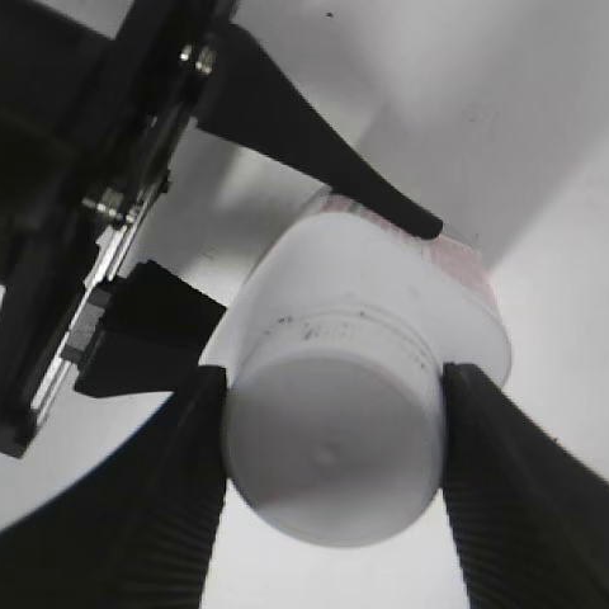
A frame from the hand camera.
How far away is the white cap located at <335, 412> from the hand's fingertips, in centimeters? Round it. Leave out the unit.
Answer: 3
